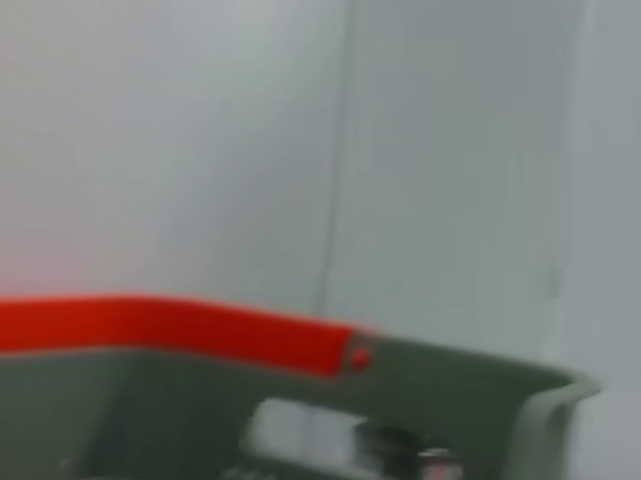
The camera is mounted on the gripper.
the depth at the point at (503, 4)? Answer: Roughly 86.3 cm from the viewpoint.
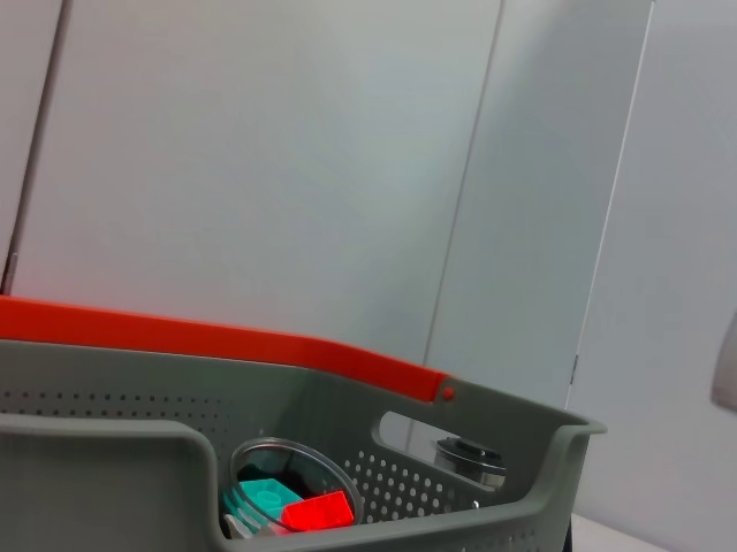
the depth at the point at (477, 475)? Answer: Roughly 60.8 cm from the viewpoint.
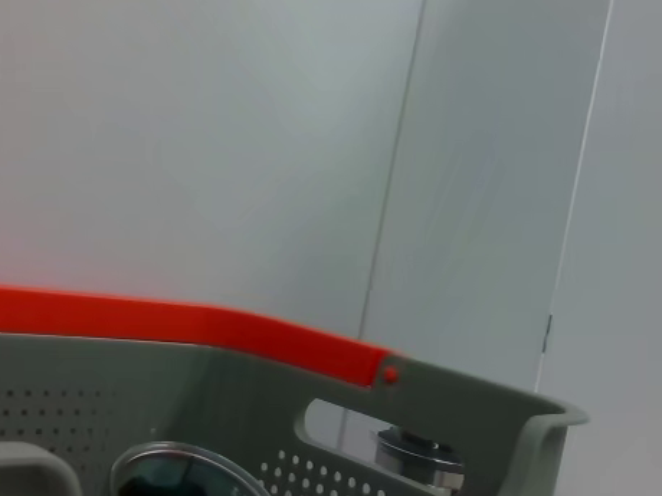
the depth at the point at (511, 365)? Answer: Roughly 95.0 cm from the viewpoint.
